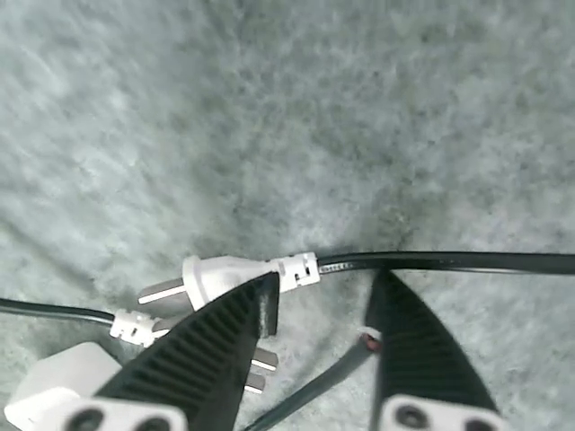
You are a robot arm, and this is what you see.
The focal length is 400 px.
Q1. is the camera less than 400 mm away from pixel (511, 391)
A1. Yes.

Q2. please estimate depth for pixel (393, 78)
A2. 98 mm.

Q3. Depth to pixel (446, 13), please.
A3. It's roughly 91 mm from the lens.

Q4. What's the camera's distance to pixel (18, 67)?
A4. About 98 mm from the camera.

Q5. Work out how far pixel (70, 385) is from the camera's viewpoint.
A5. Estimated at 123 mm.

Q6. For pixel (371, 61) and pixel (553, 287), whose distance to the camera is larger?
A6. The more distant is pixel (553, 287).

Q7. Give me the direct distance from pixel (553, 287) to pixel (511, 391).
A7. Close to 47 mm.

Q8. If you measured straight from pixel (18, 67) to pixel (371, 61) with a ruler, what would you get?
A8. About 85 mm.

